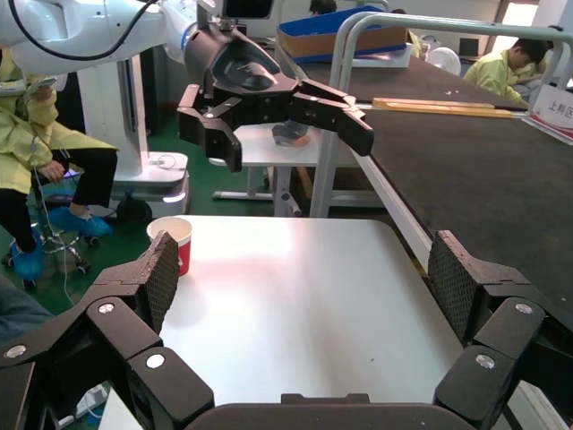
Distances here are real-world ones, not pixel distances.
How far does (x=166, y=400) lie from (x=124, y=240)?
7.509 feet

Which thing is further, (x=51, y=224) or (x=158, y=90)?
(x=158, y=90)

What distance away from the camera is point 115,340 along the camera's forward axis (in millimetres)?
86

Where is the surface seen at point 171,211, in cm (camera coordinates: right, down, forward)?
(-67.9, -1.9, 228.7)

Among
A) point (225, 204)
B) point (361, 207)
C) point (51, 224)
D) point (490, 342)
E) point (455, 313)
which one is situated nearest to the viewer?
point (490, 342)

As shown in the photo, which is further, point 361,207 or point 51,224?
point 51,224

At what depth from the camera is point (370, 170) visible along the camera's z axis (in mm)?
796

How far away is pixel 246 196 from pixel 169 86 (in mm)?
2030

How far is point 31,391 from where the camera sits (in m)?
0.076

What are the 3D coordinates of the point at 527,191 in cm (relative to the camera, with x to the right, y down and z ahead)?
(44.0, -4.3, 72.0)

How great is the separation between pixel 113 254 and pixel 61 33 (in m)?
1.739

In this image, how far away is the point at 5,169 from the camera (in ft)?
4.730

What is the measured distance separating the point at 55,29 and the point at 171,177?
1.783m

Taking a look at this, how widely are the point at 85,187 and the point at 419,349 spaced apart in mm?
1692

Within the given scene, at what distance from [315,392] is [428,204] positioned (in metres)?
0.349

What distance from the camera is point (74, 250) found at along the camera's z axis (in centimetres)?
190.3

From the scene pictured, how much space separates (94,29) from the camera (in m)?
0.508

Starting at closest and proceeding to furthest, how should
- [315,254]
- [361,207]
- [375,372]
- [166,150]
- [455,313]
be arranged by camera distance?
[455,313] < [375,372] < [315,254] < [361,207] < [166,150]

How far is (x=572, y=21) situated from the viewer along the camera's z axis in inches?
134.03

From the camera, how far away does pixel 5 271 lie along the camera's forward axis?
6.211 feet

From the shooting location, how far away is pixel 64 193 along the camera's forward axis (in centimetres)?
192.4

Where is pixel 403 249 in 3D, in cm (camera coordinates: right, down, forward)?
(27.6, 8.2, 93.1)

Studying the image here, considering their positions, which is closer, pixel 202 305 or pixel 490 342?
pixel 490 342
